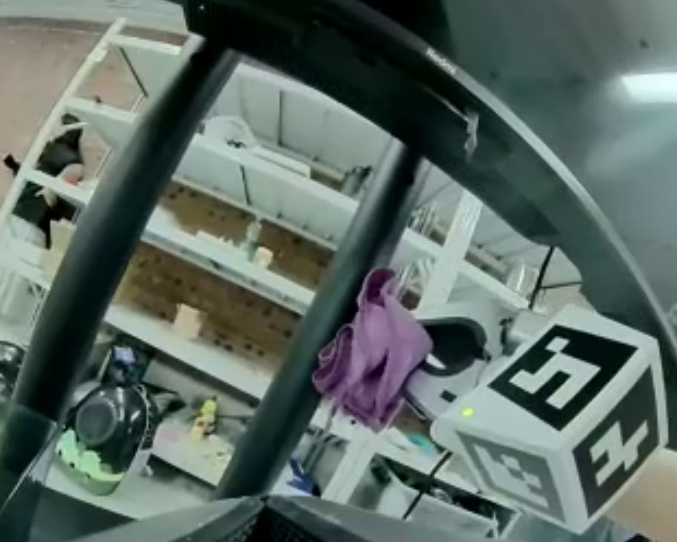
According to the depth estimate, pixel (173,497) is 103.8 centimeters from the camera.
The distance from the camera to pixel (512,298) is 147.4 centimeters.
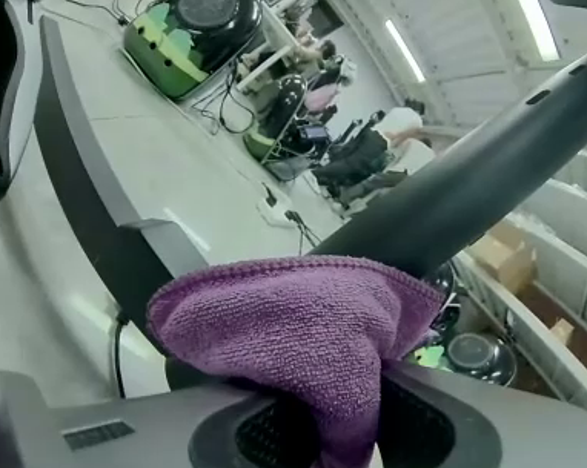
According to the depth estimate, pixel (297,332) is 7.8 centimeters from the camera.
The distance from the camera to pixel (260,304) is 8.4 centimeters.
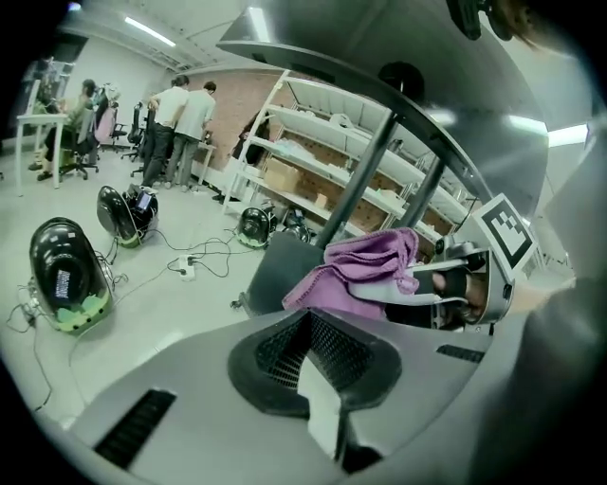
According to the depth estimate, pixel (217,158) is 230.3 centimeters from the camera.
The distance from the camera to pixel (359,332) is 6.7 centimeters.
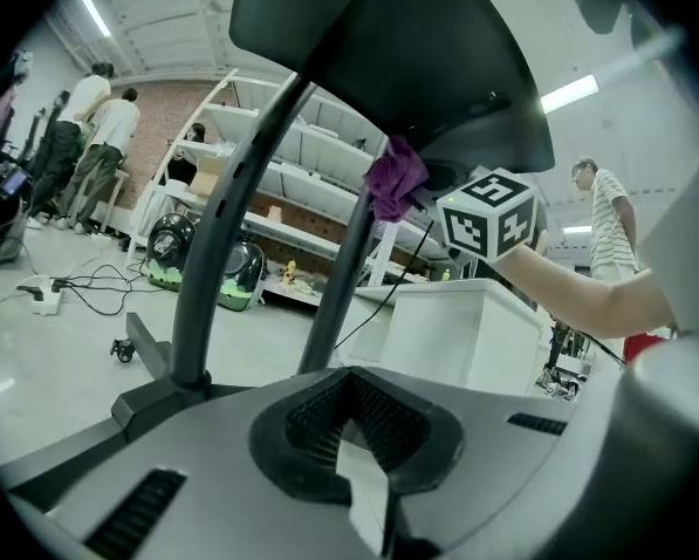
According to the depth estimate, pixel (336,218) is 189.4 centimeters from the camera.
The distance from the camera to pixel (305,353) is 28.7 centimeters.
